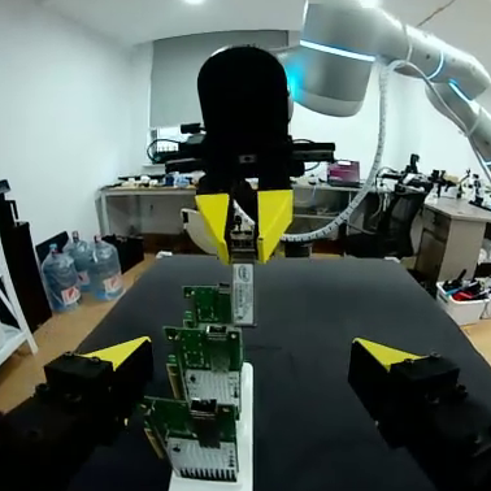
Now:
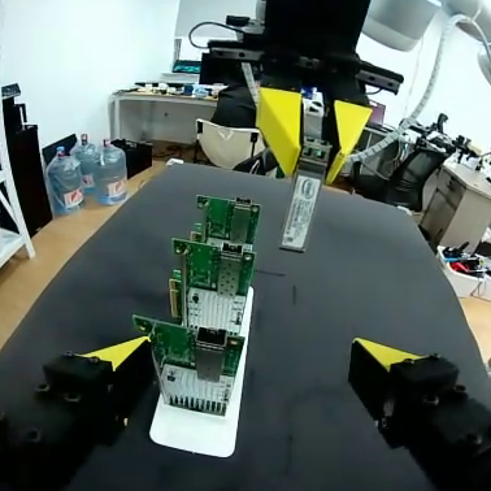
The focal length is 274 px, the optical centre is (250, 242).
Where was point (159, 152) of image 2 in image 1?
[149, 245]
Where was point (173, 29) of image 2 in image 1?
[148, 119]
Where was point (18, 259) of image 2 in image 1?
[21, 354]
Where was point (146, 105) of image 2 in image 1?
[131, 200]
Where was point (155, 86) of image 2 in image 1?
[137, 179]
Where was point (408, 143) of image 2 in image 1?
[387, 192]
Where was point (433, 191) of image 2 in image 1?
[420, 232]
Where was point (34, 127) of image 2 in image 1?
[26, 225]
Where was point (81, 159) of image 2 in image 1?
[74, 256]
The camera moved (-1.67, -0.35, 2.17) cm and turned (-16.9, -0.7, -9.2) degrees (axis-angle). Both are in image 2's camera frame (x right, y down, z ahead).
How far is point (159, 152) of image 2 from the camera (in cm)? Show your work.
Same point in image 1: (149, 245)
Lens distortion: too large to triangulate
Depth ≈ 293.7 cm
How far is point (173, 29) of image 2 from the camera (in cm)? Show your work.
Same point in image 1: (148, 119)
Lens distortion: too large to triangulate
Depth ≈ 250.9 cm
